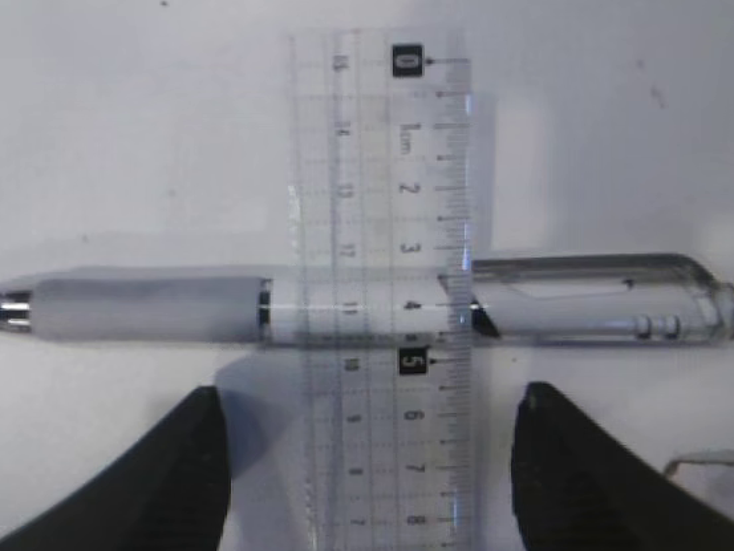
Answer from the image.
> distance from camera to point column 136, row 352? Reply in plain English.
Around 12.2 cm.
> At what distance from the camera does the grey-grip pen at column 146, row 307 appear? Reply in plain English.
Its depth is about 11.3 cm.
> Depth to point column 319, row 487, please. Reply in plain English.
Roughly 12.3 cm.
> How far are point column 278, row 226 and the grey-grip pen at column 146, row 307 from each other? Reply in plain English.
I get 2.7 cm.
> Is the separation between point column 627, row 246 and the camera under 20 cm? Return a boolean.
true
